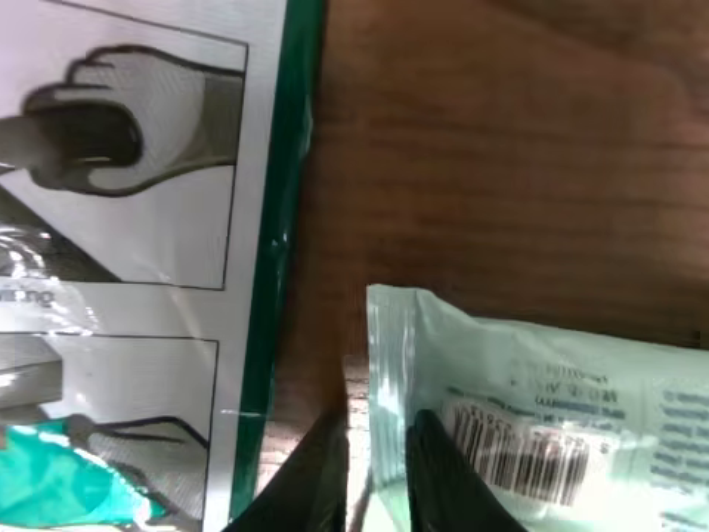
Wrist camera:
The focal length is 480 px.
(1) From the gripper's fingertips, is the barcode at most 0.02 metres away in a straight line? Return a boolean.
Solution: false
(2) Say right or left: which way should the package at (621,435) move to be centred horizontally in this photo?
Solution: left
